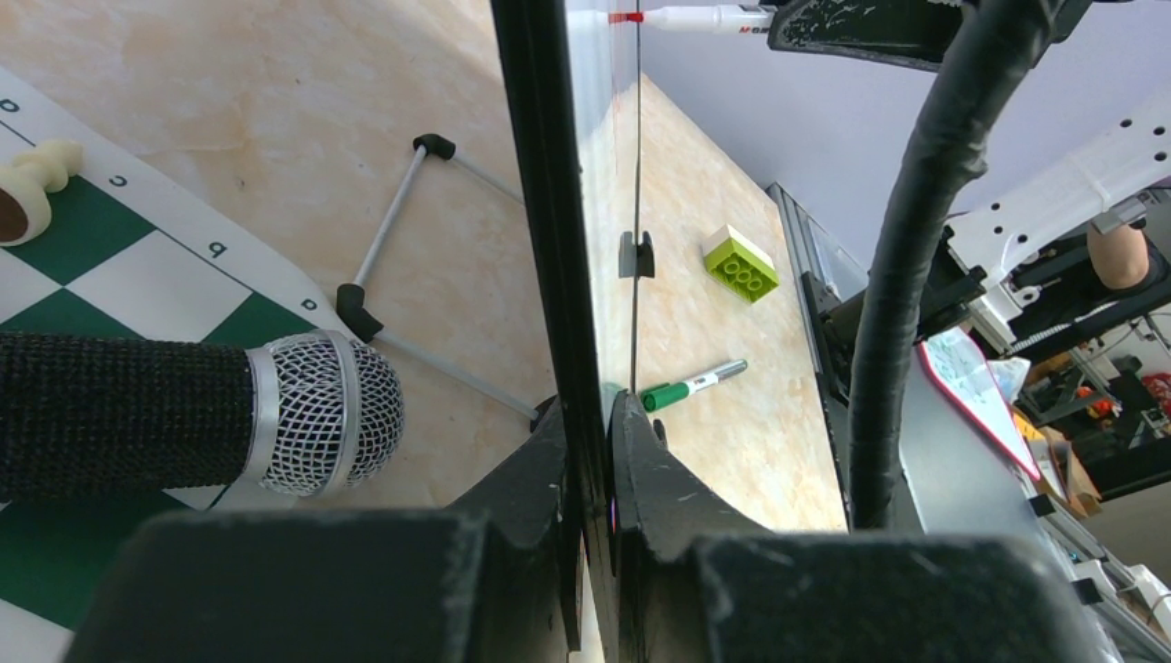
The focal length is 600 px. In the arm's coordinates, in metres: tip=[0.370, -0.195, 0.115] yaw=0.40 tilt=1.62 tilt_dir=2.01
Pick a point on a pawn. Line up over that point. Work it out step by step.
Pawn: at (42, 169)
Where the gripper would land: (412, 551)
Offset right in the picture ≈ -0.150 m
Offset up in the picture ≈ 0.070 m
Picture right, in the arm's axes = (cos(yaw), sin(yaw)) = (cos(0.40), sin(0.40)) = (0.921, 0.389)
Picture up, in the arm's axes = (-sin(yaw), cos(yaw)) = (-0.389, 0.921)
Move = offset right * picture right + offset up * picture up = -0.150 * (0.921, 0.389) + 0.070 * (-0.389, 0.921) = (-0.165, 0.006) m
Target = tip + move = (0.370, -0.195) + (-0.165, 0.006) = (0.205, -0.189) m
Distance to move = sqrt((-0.165)^2 + 0.006^2) = 0.165 m
Lined up already (within 0.02 m)? 0.165 >= 0.02, so no
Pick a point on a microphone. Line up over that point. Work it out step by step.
Microphone: at (131, 415)
Where the gripper would land: (412, 551)
Offset right in the picture ≈ -0.091 m
Offset up in the picture ≈ -0.008 m, after correcting for the viewing angle (in raw pixels, the point is above the landing spot)
Picture right, in the arm's axes = (cos(yaw), sin(yaw)) = (cos(0.40), sin(0.40)) = (0.921, 0.389)
Picture up, in the arm's axes = (-sin(yaw), cos(yaw)) = (-0.389, 0.921)
Move = offset right * picture right + offset up * picture up = -0.091 * (0.921, 0.389) + (-0.008) * (-0.389, 0.921) = (-0.081, -0.043) m
Target = tip + move = (0.370, -0.195) + (-0.081, -0.043) = (0.289, -0.238) m
Distance to move = sqrt((-0.081)^2 + (-0.043)^2) = 0.092 m
Lined up already (within 0.02 m)? 0.092 >= 0.02, so no
